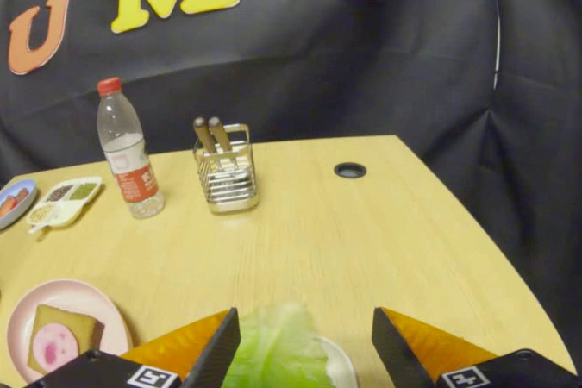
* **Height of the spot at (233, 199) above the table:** 2.5cm
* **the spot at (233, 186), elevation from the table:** 4.3cm
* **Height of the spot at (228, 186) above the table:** 4.4cm
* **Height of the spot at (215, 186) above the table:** 4.6cm
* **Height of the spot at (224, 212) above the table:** 0.0cm
